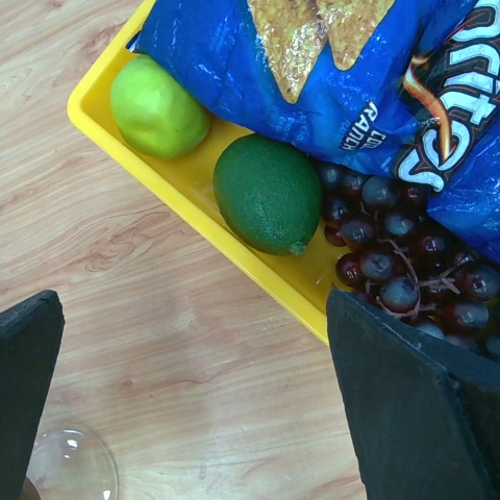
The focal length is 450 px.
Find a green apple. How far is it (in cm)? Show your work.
Pixel: (164, 122)
Edge pixels: (117, 77), (190, 150)
Size in the image = sqrt((190 - 117)^2 + (150 - 77)^2) = 103 px
True size ≈ 6.8 cm
Distance from the camera = focal length * true size / size in the image = 450 * 6.8 / 103 = 29.7 cm
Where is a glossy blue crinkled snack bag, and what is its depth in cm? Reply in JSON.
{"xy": [482, 106], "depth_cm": 20.0}
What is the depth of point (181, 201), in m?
0.28
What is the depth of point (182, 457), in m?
0.32
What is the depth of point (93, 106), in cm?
32.3
